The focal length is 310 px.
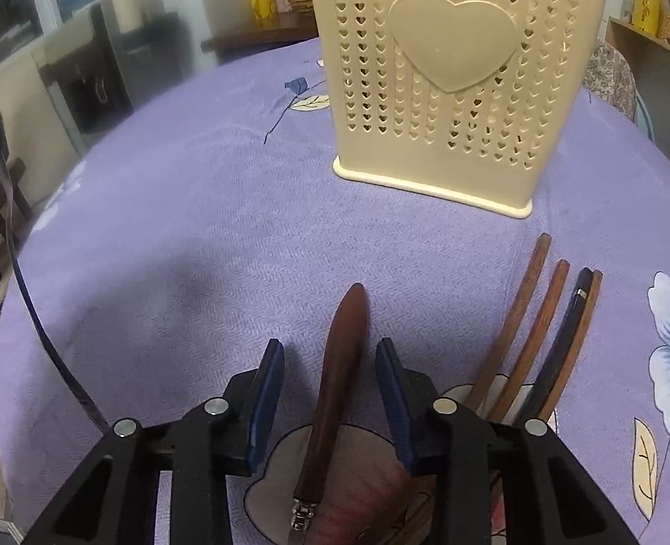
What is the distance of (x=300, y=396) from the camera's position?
0.398 feet

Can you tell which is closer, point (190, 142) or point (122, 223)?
point (122, 223)

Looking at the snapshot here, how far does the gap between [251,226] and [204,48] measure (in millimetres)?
839

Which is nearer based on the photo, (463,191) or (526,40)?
(526,40)

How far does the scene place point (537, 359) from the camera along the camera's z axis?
11.9 cm

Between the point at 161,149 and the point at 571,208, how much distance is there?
34.6cm

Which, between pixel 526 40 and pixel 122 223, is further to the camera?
pixel 122 223

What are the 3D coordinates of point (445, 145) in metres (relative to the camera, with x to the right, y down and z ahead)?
(0.060, -0.068, 0.152)

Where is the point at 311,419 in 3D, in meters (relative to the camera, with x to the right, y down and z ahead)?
(-0.009, 0.059, 0.116)

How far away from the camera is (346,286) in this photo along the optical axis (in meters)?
0.15

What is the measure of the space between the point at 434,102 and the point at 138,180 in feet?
0.77

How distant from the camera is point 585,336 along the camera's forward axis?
11.6cm

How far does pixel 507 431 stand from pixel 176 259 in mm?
179

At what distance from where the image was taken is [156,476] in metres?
0.06

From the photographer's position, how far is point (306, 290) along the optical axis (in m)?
0.15

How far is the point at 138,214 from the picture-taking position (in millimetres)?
195

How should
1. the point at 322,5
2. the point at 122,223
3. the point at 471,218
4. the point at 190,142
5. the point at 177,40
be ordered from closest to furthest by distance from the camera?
the point at 322,5 < the point at 471,218 < the point at 122,223 < the point at 190,142 < the point at 177,40

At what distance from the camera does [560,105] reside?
10.3 cm

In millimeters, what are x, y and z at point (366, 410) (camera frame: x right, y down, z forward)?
(12, 55, 116)

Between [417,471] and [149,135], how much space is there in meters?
0.36

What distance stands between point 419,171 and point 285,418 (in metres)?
0.15

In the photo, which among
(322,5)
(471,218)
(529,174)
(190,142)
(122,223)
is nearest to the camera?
(322,5)

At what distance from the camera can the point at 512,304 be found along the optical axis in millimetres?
136
